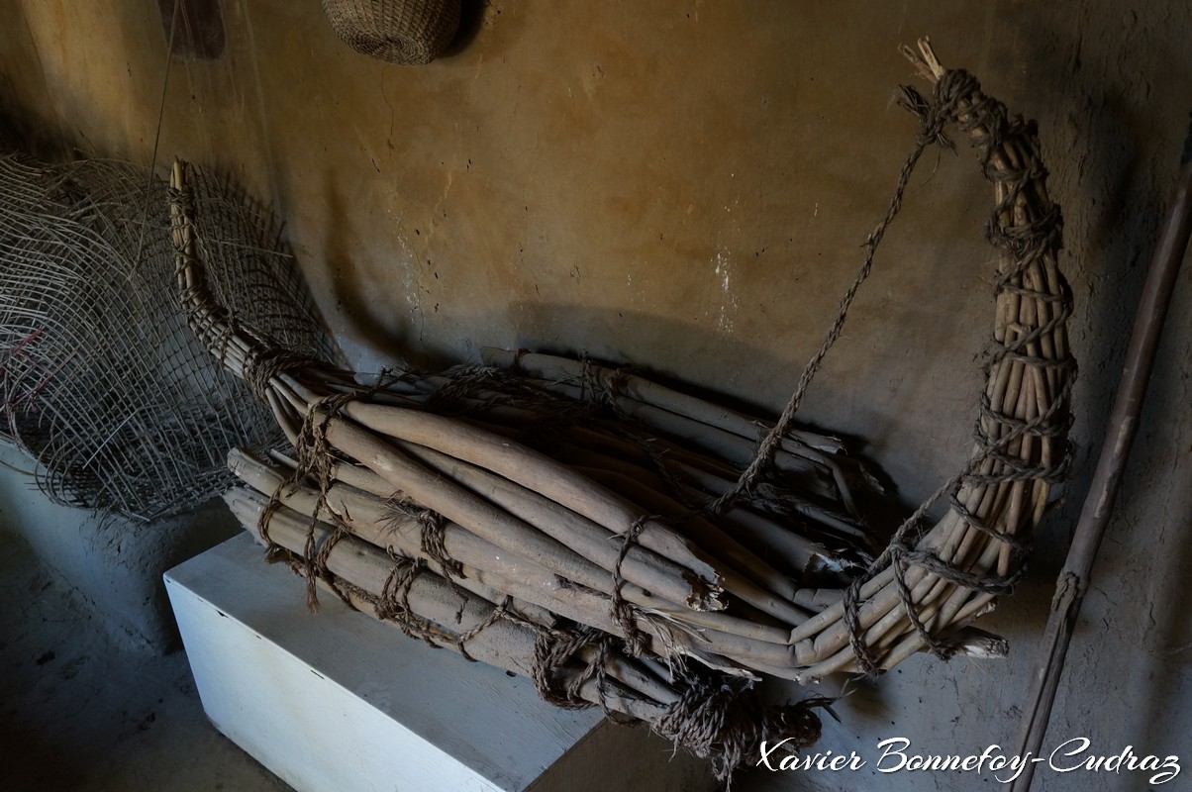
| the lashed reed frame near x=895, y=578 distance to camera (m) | 1.75 |
